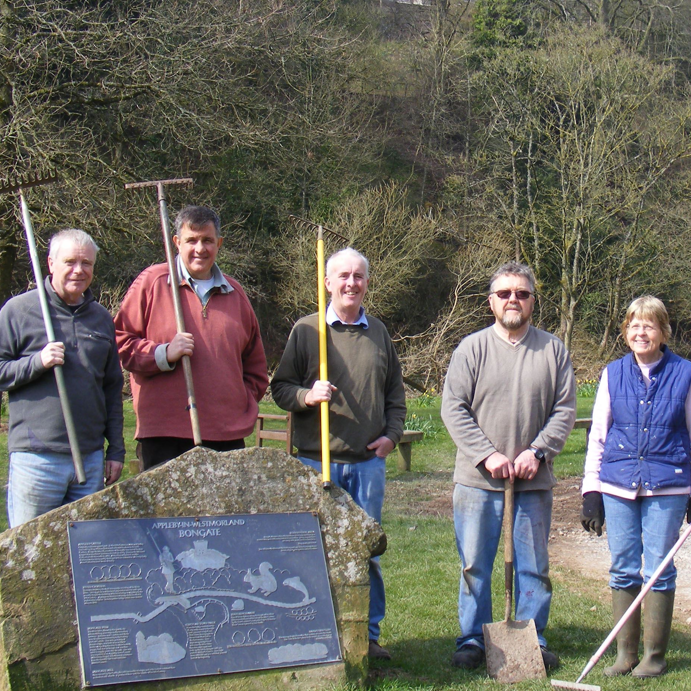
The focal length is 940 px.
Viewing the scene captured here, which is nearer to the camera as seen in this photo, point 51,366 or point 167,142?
point 51,366

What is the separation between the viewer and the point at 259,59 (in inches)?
656

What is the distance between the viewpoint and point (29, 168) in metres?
11.4

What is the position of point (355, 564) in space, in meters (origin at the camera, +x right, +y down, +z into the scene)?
(0.05, 1.02, 4.43)

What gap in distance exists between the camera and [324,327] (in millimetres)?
4637

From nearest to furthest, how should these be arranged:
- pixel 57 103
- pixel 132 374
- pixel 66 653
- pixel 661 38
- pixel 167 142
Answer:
pixel 66 653
pixel 132 374
pixel 57 103
pixel 167 142
pixel 661 38

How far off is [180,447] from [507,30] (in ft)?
85.7

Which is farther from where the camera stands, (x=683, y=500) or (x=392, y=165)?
(x=392, y=165)

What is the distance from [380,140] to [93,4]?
13.2 metres

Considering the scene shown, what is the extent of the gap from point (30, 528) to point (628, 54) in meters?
24.5

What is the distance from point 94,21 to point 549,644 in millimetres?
10197

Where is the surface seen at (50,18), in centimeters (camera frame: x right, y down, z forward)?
(-393, -435, 1238)

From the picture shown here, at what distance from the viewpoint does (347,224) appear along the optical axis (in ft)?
68.9

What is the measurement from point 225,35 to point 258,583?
10.8 meters

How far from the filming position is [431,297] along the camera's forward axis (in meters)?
25.1

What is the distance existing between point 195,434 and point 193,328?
1.72 ft

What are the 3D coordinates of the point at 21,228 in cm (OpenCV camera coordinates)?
(-418, -151, 1211)

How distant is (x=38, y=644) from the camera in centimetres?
379

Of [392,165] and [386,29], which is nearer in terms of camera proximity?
[392,165]

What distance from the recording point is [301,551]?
171 inches

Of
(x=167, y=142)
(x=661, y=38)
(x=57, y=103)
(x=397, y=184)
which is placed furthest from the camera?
(x=661, y=38)

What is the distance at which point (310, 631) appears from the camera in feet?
13.9

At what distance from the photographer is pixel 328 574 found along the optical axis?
14.3 feet
